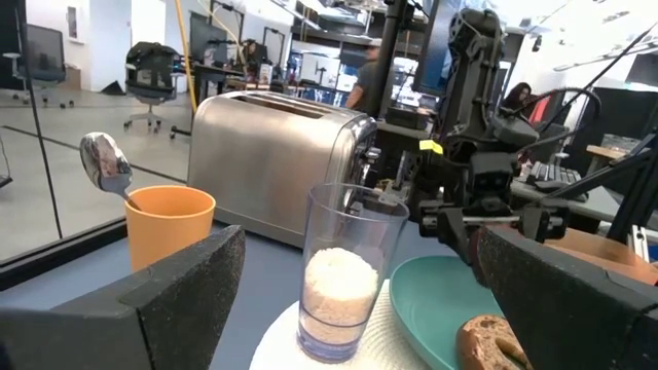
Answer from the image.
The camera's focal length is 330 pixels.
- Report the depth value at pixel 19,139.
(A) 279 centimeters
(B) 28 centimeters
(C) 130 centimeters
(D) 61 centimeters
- A
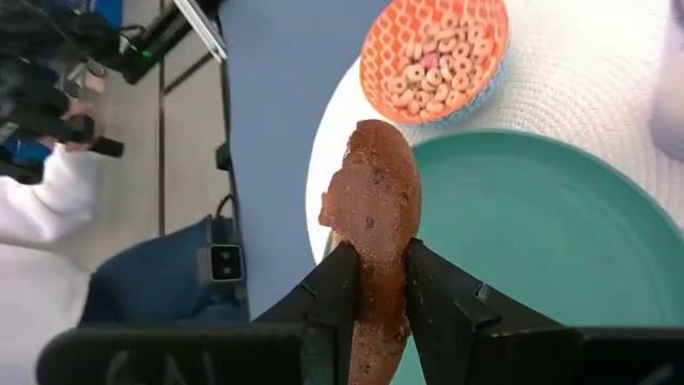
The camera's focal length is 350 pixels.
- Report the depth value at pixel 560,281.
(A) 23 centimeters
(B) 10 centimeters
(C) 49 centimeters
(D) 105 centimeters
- A
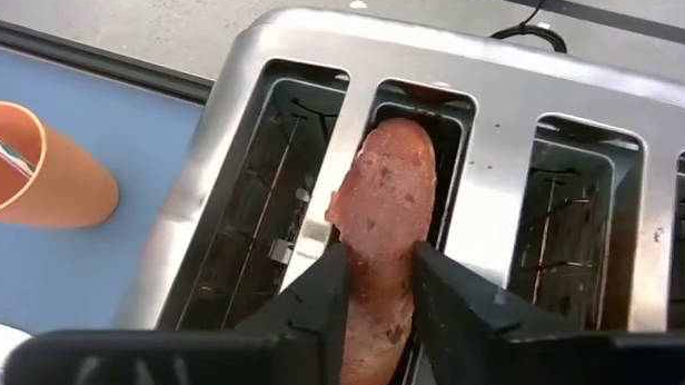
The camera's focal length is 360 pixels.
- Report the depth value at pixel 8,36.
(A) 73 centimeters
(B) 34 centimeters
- B
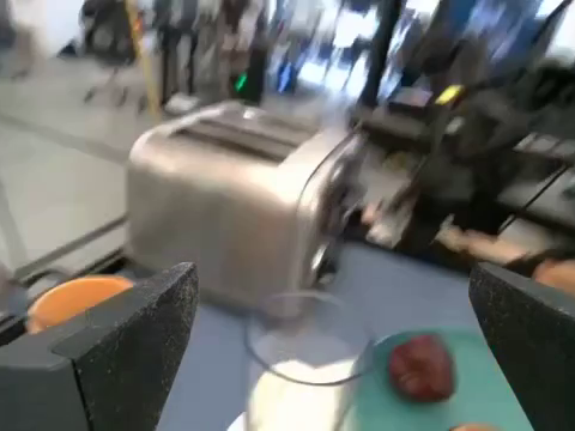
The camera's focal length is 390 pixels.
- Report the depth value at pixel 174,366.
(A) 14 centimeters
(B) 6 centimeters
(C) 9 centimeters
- C
